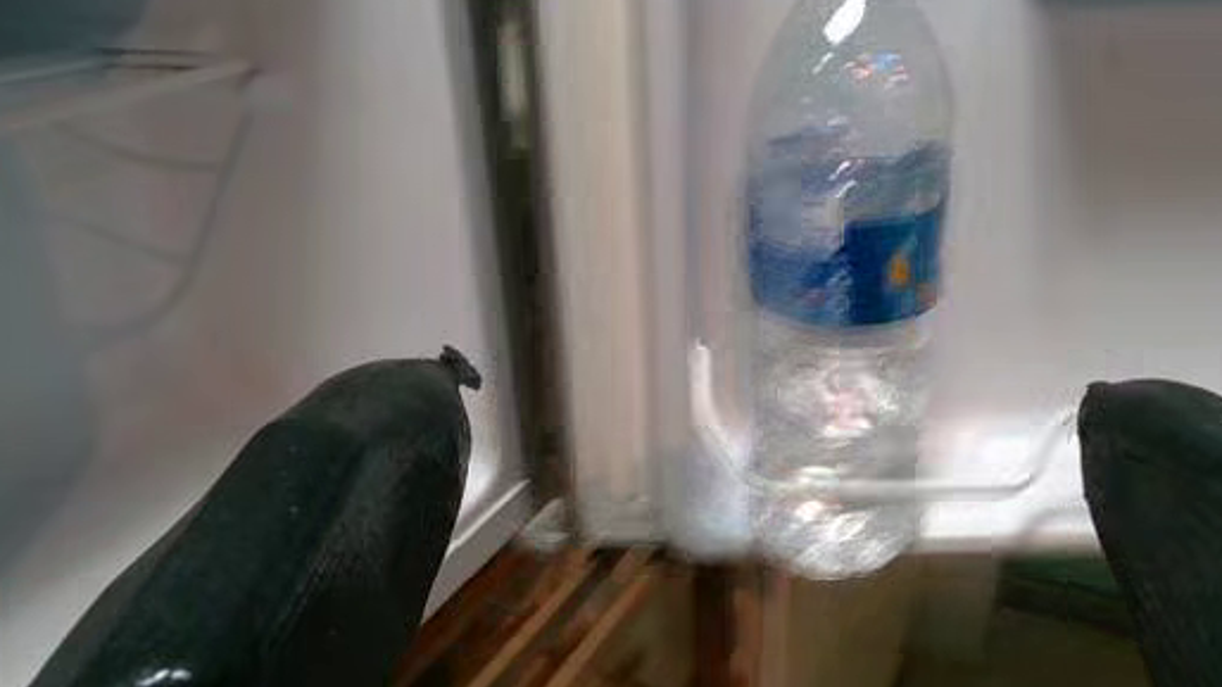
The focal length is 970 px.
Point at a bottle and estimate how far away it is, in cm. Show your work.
Pixel: (847, 181)
Endpoints: (746, 239), (941, 254)
Apparent size = √((941 - 746)² + (254 - 239)²) = 196 px
True size ≈ 5.8 cm
Distance = focal length · true size / apparent size = 970 · 5.8 / 196 = 28.7 cm
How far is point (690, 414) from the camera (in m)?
0.378
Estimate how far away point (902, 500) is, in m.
0.344
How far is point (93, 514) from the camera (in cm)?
42.2
